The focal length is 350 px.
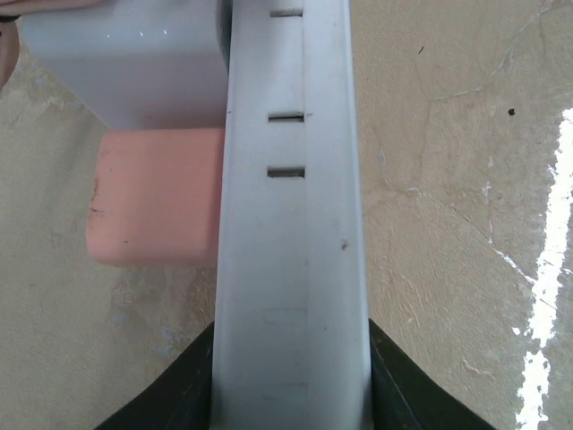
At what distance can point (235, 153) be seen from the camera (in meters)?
0.08

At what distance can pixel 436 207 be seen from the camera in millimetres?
151

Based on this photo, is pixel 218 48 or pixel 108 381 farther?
pixel 108 381

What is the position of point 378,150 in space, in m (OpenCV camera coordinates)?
(0.042, -0.030, 0.163)

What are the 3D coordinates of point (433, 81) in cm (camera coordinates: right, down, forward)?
(6.9, -6.4, 16.4)

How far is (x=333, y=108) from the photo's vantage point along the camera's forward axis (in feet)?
0.26

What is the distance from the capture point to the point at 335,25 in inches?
3.41

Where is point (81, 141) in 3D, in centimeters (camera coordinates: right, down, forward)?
(-12.3, -4.5, 20.7)

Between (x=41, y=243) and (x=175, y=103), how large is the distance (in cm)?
14.5

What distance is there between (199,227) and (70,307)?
13.3 cm

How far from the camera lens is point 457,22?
0.17m

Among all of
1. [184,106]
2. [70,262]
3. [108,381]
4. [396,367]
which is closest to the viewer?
[396,367]

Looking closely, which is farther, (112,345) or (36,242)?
(36,242)

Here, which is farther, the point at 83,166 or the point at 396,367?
the point at 83,166

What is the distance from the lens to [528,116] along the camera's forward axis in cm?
15.0

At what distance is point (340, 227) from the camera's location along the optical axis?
0.07m

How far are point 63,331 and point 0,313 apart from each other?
0.147 feet

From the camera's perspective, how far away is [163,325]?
16.9 centimetres

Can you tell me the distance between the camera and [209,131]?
4.13 inches

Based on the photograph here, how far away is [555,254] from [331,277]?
11.8 cm

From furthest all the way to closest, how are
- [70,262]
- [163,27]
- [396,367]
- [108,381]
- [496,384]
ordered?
[70,262], [108,381], [496,384], [163,27], [396,367]

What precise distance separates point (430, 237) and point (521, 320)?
46 mm

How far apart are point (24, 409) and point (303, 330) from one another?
0.19 m
